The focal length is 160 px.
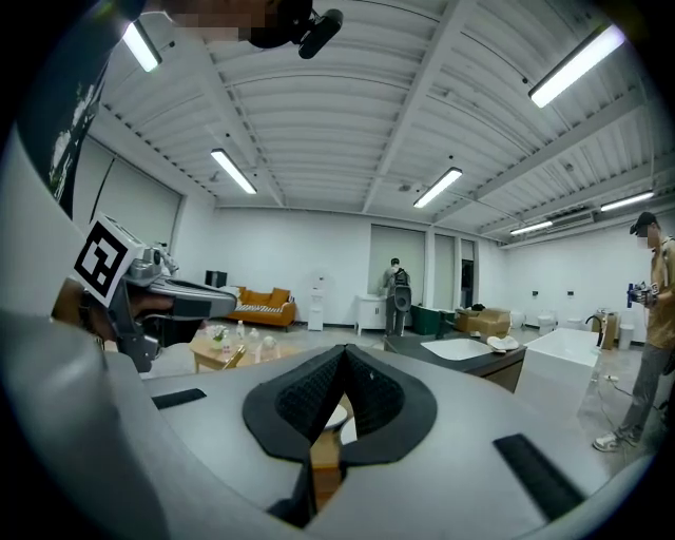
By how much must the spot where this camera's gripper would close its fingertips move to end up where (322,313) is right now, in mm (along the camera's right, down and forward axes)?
(-475, 842, 3028)

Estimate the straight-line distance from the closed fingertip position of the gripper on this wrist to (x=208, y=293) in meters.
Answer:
0.155

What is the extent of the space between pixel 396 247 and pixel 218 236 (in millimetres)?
4401

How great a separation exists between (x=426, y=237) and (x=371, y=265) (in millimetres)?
1655

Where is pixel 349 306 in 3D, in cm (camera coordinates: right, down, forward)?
(7.9, 82.0, 348.5)

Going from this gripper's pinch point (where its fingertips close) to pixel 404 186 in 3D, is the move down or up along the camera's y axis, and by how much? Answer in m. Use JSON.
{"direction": "up", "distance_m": 1.276}

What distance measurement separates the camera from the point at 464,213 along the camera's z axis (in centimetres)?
316.9

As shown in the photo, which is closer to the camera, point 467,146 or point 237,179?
point 467,146

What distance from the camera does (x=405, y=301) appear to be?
8.796ft

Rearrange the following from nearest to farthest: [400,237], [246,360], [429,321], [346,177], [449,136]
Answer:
[246,360]
[449,136]
[346,177]
[429,321]
[400,237]

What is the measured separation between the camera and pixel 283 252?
343.9 cm

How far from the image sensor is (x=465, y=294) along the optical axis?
3.979 meters

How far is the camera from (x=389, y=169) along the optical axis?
221.6cm

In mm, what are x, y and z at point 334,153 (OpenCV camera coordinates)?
(-161, -1654, 1974)

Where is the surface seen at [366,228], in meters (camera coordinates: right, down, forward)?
(0.478, -0.967, 3.651)

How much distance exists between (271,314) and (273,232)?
73.40 inches

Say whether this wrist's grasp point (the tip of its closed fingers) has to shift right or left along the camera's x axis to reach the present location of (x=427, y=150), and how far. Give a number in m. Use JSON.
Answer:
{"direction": "right", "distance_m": 1.076}

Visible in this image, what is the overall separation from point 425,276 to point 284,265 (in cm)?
339.3

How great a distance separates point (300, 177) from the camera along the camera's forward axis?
259.9cm

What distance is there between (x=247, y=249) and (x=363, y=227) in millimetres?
2773

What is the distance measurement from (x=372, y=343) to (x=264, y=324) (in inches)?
86.99

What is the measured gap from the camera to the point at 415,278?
3.769 meters

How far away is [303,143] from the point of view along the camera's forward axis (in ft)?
5.856

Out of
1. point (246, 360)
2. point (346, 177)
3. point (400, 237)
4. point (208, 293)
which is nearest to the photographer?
point (208, 293)

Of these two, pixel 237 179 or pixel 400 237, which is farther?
pixel 400 237

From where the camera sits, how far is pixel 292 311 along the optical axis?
3.213 metres

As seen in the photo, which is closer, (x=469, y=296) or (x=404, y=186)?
(x=404, y=186)
